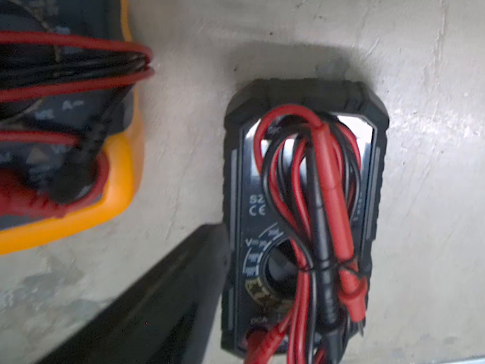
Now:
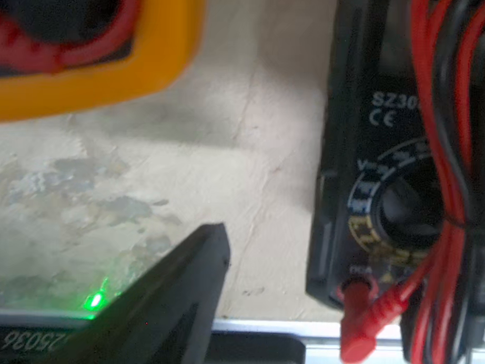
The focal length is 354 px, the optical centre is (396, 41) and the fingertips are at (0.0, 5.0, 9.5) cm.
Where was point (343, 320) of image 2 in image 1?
[246, 358]
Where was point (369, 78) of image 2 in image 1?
[247, 188]
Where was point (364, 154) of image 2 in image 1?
[249, 235]
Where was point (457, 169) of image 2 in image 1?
[295, 235]
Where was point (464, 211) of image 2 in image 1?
[307, 261]
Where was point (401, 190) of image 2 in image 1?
[277, 256]
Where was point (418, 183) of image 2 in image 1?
[286, 250]
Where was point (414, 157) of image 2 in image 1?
[282, 232]
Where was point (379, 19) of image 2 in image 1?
[248, 154]
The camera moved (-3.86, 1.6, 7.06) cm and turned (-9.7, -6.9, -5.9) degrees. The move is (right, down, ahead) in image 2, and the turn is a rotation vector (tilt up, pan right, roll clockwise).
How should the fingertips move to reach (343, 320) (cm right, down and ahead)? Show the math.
Same point in image 1: (246, 358)
Lens distortion: small
Corrected for the turn = (246, 358) rotated by (9.7, 6.9, 5.9) degrees = (284, 241)
Shift in y = 241 − 320 = -79 px
Pixels from centre = 241 − 41 = 200 px
Depth = (focal length × move down − pixels from centre × move ahead) / shift = (354 × 1.6 − 200 × 7.06) / (-79) = (566.4 − 1412) / (-79) = -845.6 / (-79) = 10.7 cm
Right of the camera ≈ -1.6 cm
Down from the camera ≈ 7.9 cm
Offset = (right, down, depth) − fingertips = (-1.6, 7.9, 10.7) − (0.0, 5.0, 9.5) = (-1.6, 2.9, 1.2) cm
Would closing now pinch that exact spot? no
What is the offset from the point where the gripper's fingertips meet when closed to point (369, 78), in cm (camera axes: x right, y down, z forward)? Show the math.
Same point in image 1: (247, 188)
Lens distortion: small
Corrected for the turn = (247, 188) rotated by (9.7, 6.9, 5.9) degrees = (291, 105)
Shift in x = 291 − 369 = -78 px
Pixels from centre = 291 − 396 = -105 px
Depth = (focal length × move right − pixels from centre × move ahead) / shift = (354 × (-3.86) − (-105) × 7.06) / (-78) = (-1366.44 − (-741.3)) / (-78) = -625.14 / (-78) = 8.0 cm
Right of the camera = (x − centre x) × depth / focal length = (369 − 396) × 8.0 / 354 = -0.6 cm
Down from the camera = (y − centre y) × depth / focal length = (78 − 41) × 8.0 / 354 = 0.8 cm
Offset = (right, down, depth) − fingertips = (-0.6, 0.8, 8.0) − (0.0, 5.0, 9.5) = (-0.6, -4.2, -1.5) cm
Would closing now pinch that exact spot? no
